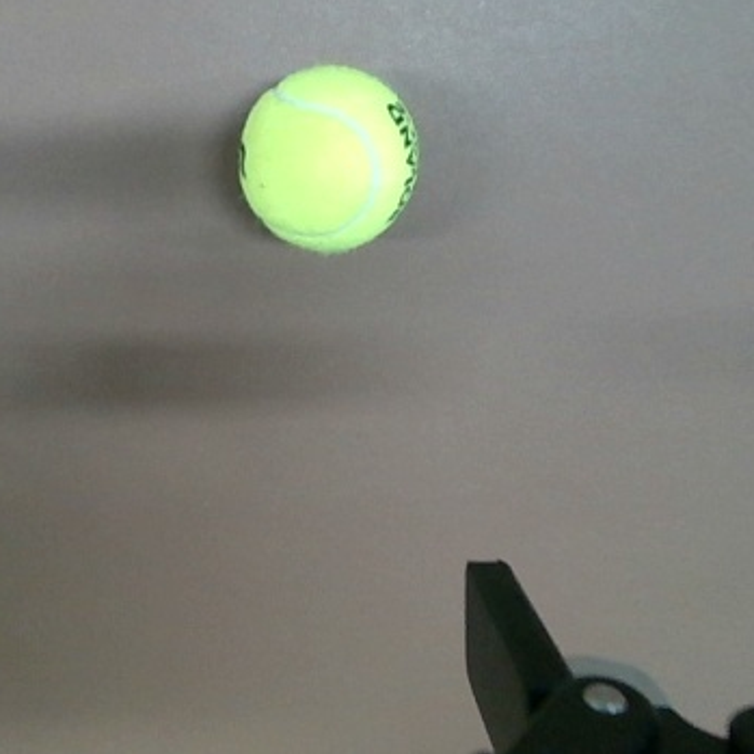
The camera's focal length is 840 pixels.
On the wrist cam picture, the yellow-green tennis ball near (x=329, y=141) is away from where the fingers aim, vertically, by nine centimetres up.
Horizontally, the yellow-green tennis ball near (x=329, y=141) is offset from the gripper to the right.
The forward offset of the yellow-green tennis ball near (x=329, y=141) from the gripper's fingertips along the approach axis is thirteen centimetres.
